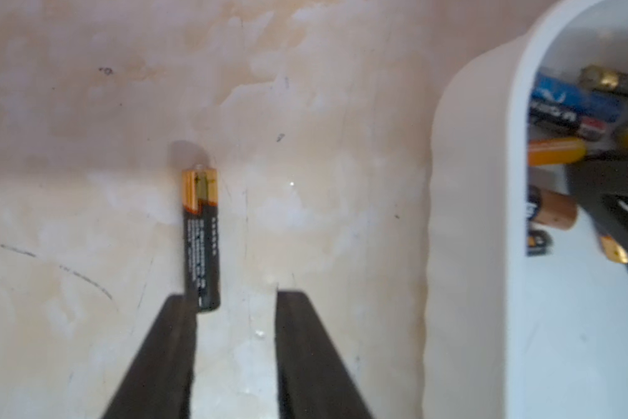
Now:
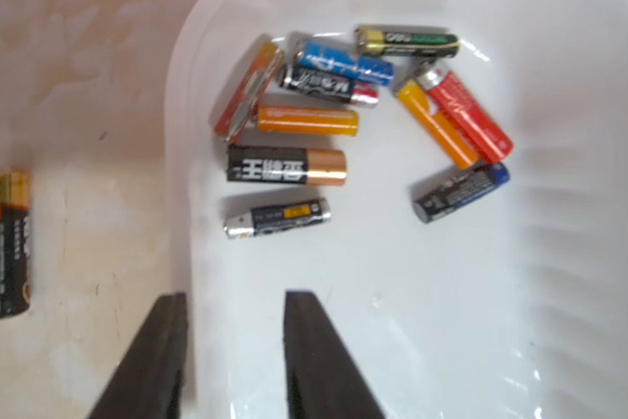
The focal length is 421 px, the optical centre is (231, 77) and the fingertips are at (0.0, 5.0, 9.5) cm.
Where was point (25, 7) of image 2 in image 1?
[205, 9]
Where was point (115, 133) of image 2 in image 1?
[292, 135]
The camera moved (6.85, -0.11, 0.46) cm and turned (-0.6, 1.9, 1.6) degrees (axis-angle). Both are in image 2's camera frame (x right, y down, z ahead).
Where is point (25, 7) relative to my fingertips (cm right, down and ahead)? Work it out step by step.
Match in image 1: (205, 9)
Lens distortion: small
Without the rotation = (205, 9) rotated by (0.6, -1.9, -1.6) degrees = (189, 5)
Shift in x = 189 - 25 = 164 px
Pixels from centre = 189 - 231 = -42 px
Depth = (focal length × move right - pixels from centre × move ahead) / shift = (421 × 6.85 - (-42) × 0.46) / 164 = (2883.85 - (-19.32)) / 164 = 2903.17 / 164 = 17.7 cm
Right of the camera = (x - centre x) × depth / focal length = (25 - 231) × 17.7 / 421 = -8.7 cm
Down from the camera = (y - centre y) × depth / focal length = (7 - 77) × 17.7 / 421 = -2.9 cm
From the fingertips = (right, down, depth) - fingertips = (-8.7, -2.9, 17.7) - (0.0, 5.0, 9.5) = (-8.7, -7.9, 8.2) cm
Between the fingers? no
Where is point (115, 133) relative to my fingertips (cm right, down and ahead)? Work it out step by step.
Match in image 1: (292, 135)
Lens distortion: small
Without the rotation = (292, 135) rotated by (0.6, -1.9, -1.6) degrees = (279, 129)
Shift in x = 279 - 115 = 164 px
Pixels from centre = 279 - 231 = 48 px
Depth = (focal length × move right - pixels from centre × move ahead) / shift = (421 × 6.85 - 48 × 0.46) / 164 = (2883.85 - 22.08) / 164 = 2861.77 / 164 = 17.4 cm
Right of the camera = (x - centre x) × depth / focal length = (115 - 231) × 17.4 / 421 = -4.8 cm
Down from the camera = (y - centre y) × depth / focal length = (133 - 77) × 17.4 / 421 = 2.3 cm
From the fingertips = (right, down, depth) - fingertips = (-4.8, 2.3, 17.4) - (0.0, 5.0, 9.5) = (-4.8, -2.7, 7.9) cm
Between the fingers? no
